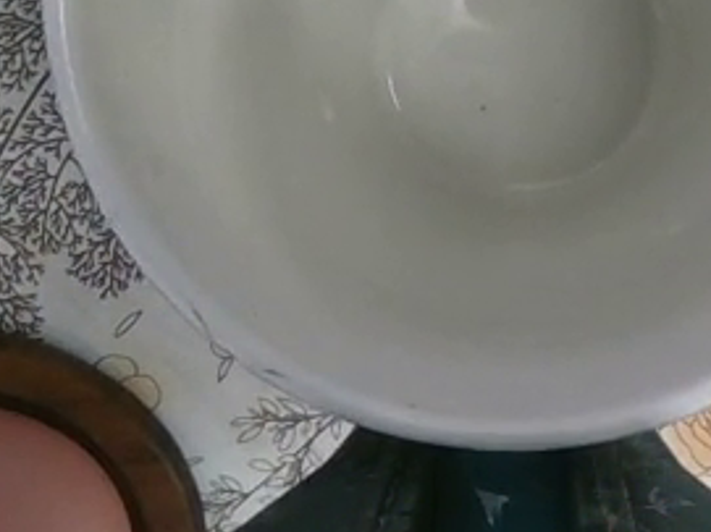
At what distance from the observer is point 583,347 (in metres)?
0.112

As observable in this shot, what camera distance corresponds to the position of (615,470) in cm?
10.1

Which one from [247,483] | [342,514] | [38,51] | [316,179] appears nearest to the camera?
[342,514]

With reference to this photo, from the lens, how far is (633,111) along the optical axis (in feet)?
0.444

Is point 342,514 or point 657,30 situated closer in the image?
point 342,514

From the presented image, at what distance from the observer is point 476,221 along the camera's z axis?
0.135 metres

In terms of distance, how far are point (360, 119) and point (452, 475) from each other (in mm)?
45

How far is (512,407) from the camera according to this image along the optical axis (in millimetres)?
106

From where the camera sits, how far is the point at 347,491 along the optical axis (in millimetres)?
99

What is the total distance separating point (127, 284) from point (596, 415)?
0.475 ft

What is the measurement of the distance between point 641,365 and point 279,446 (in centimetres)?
14.3

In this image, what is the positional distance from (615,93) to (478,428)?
0.052m

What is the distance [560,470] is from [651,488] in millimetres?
21

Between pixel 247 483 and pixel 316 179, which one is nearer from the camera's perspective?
pixel 316 179

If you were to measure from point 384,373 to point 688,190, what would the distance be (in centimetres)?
4.0

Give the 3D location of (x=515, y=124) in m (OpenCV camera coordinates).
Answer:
(0.021, -0.018, 0.141)

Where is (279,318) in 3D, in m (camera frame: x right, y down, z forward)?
(-0.007, 0.005, 0.111)

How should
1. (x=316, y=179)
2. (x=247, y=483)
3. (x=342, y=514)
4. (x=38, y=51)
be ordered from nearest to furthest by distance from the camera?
(x=342, y=514) < (x=316, y=179) < (x=38, y=51) < (x=247, y=483)

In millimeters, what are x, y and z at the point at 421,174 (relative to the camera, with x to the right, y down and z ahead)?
(8, -11, 138)

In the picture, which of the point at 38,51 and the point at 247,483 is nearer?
the point at 38,51

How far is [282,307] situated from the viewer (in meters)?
0.112

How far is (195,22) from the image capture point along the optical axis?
111 millimetres

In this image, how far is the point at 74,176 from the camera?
0.226 m
